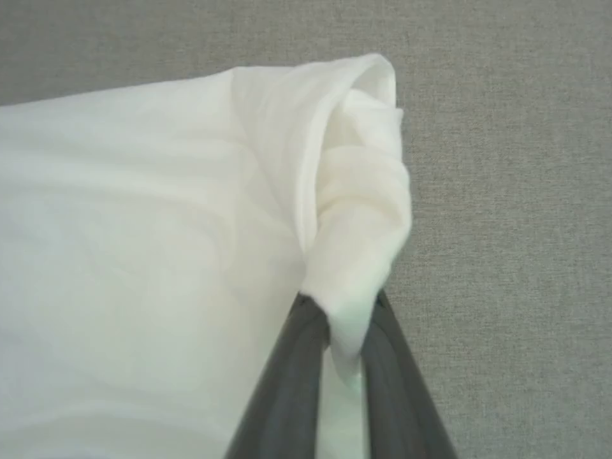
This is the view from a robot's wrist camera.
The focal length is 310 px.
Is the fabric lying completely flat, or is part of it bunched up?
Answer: Partly bunched up
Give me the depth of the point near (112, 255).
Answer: Around 6.8 inches.
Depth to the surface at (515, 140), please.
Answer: Around 5.9 inches.
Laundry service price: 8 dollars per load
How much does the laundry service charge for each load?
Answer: The laundry service charges 8 dollars per load.
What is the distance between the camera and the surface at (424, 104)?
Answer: Around 6.1 inches.
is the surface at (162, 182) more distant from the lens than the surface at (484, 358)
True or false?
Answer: True.
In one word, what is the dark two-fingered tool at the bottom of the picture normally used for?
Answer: Gripping
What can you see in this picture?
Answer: A white piece of cloth and the dark fingers of a gripper are in view over a grey, woven-looking surface.
